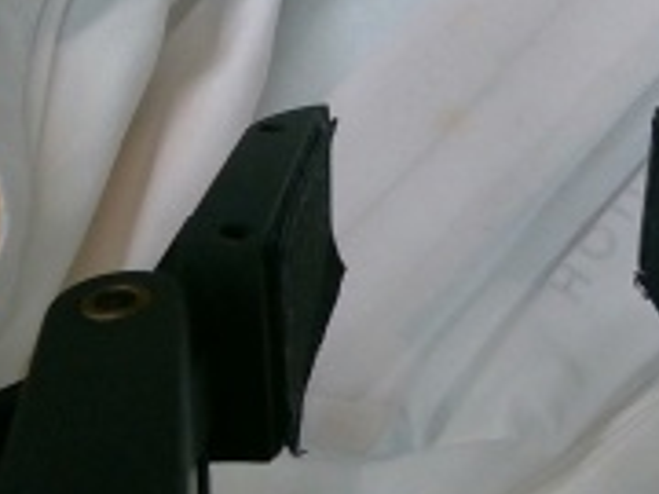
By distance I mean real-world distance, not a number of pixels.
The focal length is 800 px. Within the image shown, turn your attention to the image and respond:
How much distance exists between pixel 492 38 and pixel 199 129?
0.087 metres

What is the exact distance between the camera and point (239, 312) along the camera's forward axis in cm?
8.3

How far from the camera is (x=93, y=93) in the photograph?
201 millimetres

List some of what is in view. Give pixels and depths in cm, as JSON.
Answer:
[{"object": "white tote bag", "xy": [616, 9], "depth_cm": 21.3}]

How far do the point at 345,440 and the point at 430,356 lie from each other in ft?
0.100

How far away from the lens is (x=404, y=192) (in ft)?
0.739

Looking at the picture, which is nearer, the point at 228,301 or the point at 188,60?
the point at 228,301

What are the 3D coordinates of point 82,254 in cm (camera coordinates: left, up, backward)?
(6.1, -0.1, -21.2)

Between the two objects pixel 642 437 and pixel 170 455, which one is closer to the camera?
pixel 170 455

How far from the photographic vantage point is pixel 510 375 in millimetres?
179

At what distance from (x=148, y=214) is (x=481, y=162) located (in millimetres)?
90

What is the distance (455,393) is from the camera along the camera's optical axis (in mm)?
188

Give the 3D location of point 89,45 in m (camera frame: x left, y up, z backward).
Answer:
(0.059, 0.050, -0.203)

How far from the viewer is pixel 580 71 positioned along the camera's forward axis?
0.214 metres

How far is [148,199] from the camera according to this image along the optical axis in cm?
21.3

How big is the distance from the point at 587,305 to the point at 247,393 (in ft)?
0.370

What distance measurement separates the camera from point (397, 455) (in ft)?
0.614

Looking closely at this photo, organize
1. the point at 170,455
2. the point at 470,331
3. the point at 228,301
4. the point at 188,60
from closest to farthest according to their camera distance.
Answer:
the point at 170,455, the point at 228,301, the point at 470,331, the point at 188,60
